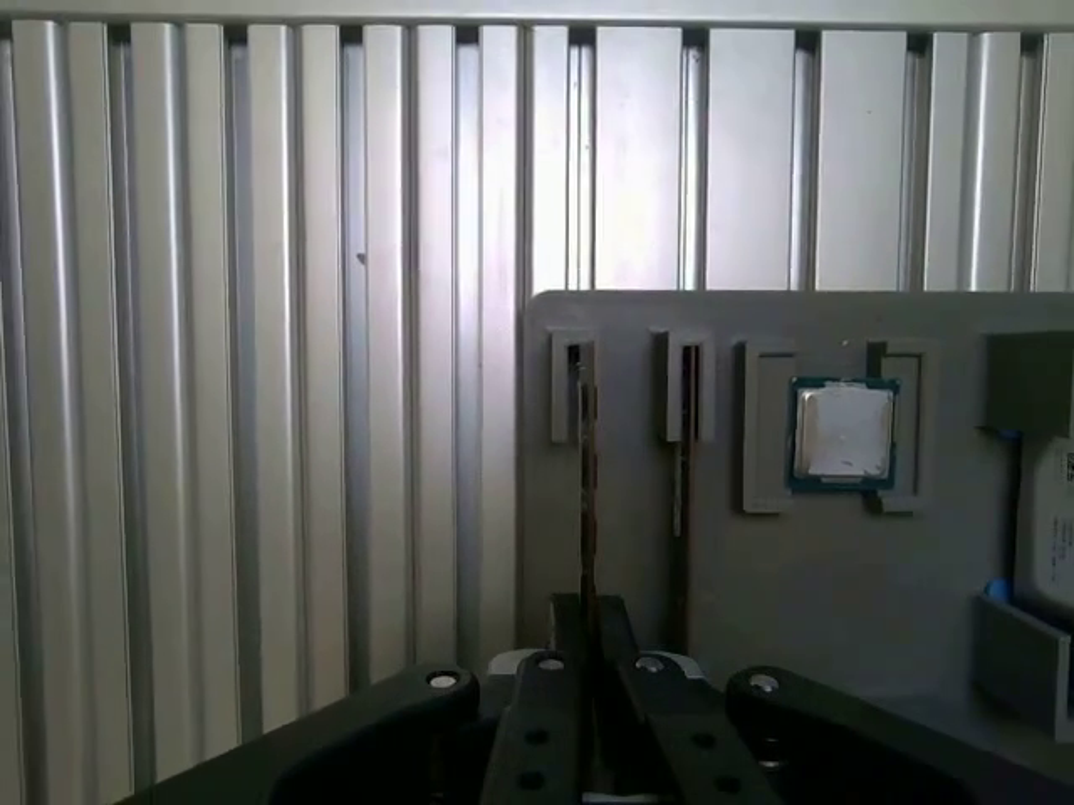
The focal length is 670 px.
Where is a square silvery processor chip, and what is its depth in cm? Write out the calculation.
Pixel: (844, 418)
Edges: (841, 488), (844, 379)
Size in pixels = √((844 − 841)² + (488 − 379)²) = 109 px
True size ≈ 3.6 cm
Depth = focal length × true size ÷ size in pixels = 670 × 3.6 ÷ 109 = 22.1 cm
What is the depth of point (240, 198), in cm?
23.0
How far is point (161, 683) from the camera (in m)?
0.240
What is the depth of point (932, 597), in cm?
23.3
